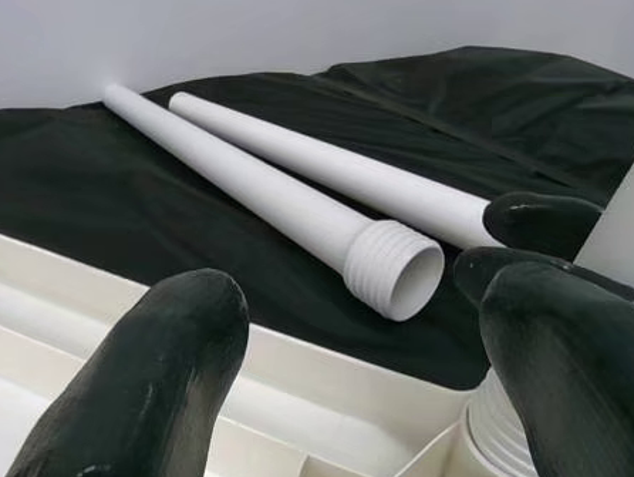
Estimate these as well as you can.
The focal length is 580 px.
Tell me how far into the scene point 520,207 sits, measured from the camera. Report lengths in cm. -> 25.5 cm
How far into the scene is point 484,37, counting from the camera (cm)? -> 83.1 cm
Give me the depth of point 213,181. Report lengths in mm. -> 531 mm
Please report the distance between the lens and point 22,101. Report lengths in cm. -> 53.1 cm
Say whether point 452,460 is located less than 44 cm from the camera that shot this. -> Yes
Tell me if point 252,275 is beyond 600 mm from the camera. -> No
